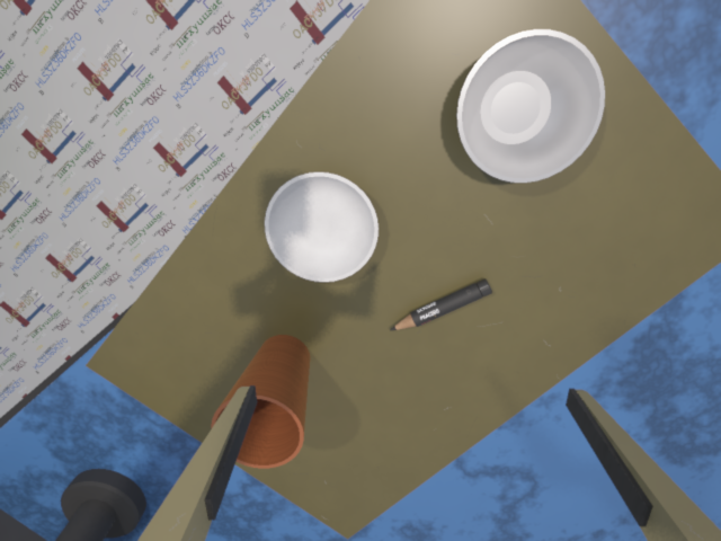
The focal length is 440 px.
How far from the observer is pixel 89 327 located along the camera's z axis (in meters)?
1.55

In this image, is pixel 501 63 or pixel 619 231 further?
pixel 619 231

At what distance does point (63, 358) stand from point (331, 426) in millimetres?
1548

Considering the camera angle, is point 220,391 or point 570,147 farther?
point 220,391

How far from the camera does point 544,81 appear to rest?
0.33 meters

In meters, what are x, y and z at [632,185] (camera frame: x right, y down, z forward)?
(0.221, -0.069, 0.360)

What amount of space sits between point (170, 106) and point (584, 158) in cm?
121.0

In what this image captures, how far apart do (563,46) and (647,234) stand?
0.18 m

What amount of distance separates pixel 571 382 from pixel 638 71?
279mm

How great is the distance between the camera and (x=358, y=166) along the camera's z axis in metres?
0.36

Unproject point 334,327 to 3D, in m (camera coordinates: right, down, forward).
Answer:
(-0.025, 0.054, 0.423)

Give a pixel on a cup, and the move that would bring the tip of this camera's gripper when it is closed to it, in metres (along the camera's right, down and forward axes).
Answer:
(283, 388), offset (-0.073, 0.061, 0.237)

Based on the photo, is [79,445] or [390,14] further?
[79,445]

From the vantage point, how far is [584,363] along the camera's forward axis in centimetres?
42.5

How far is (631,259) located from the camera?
384mm

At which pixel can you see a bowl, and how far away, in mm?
(321, 227), 381 mm

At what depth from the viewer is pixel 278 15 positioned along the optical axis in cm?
115.5

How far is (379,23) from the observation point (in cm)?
32.4

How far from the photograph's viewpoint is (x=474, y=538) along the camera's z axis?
523 mm

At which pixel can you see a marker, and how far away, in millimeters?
[445, 304], 393 millimeters
